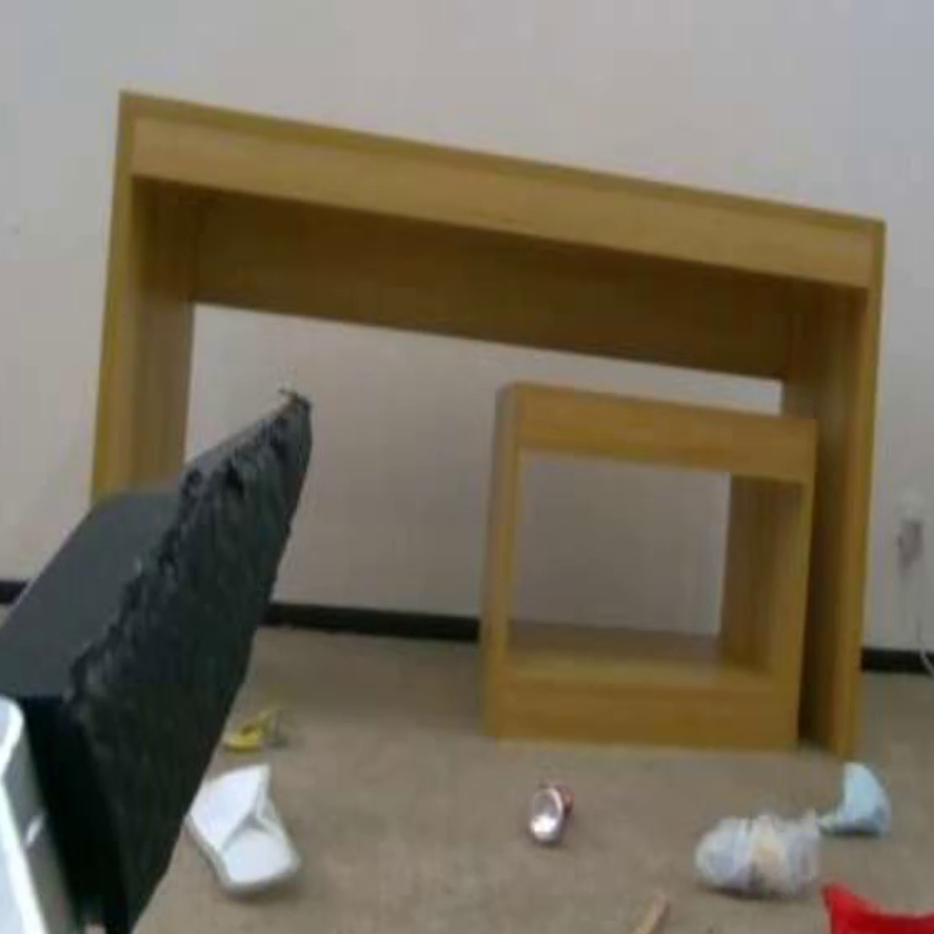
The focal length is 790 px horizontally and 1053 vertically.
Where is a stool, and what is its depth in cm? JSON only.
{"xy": [555, 682], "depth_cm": 140.2}
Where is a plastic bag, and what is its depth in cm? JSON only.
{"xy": [764, 855], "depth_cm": 97.8}
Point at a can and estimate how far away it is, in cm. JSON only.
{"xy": [550, 806], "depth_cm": 106.6}
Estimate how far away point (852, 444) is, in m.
1.486
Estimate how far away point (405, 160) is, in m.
1.351
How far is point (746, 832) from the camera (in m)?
0.997
